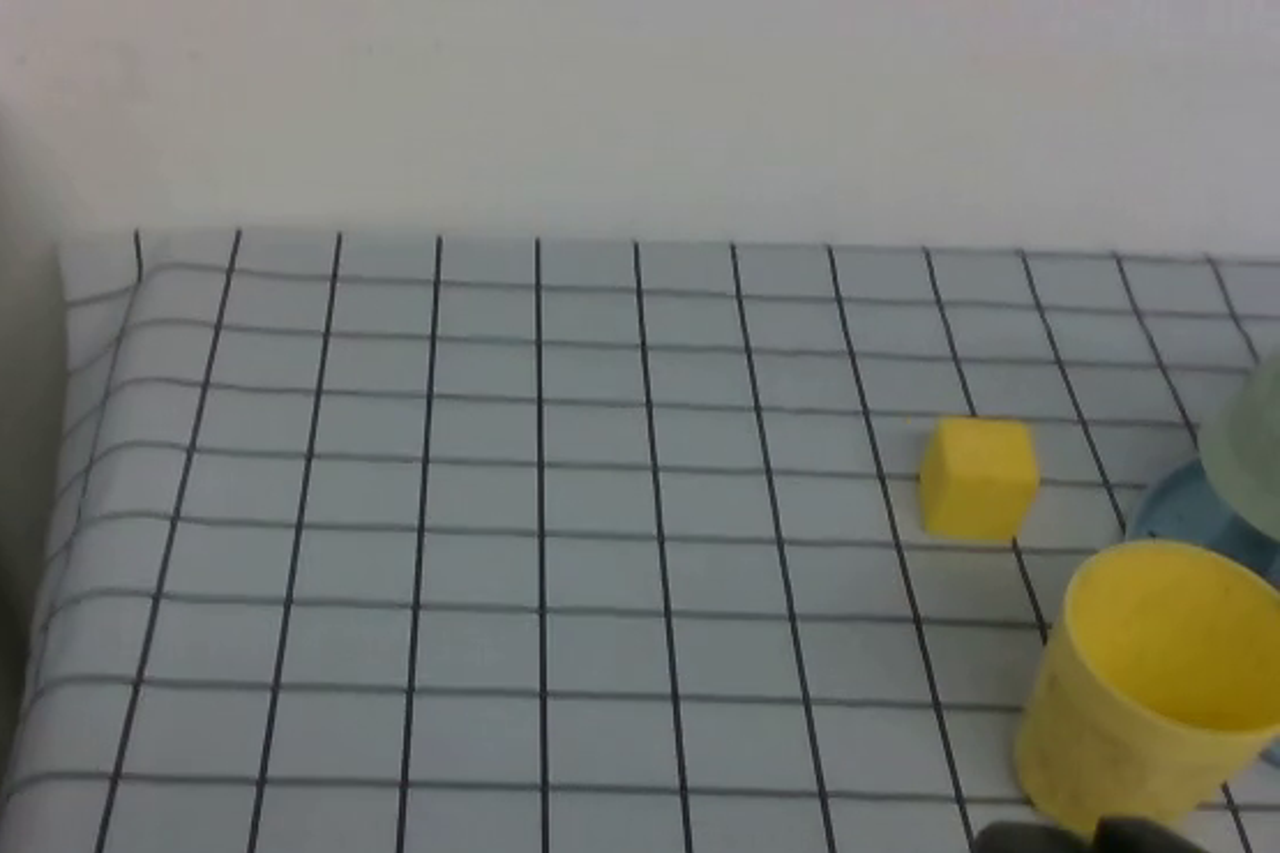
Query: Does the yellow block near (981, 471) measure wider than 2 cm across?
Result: yep
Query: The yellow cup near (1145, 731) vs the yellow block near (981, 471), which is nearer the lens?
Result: yellow cup
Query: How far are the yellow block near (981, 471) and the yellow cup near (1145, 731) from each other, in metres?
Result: 0.151
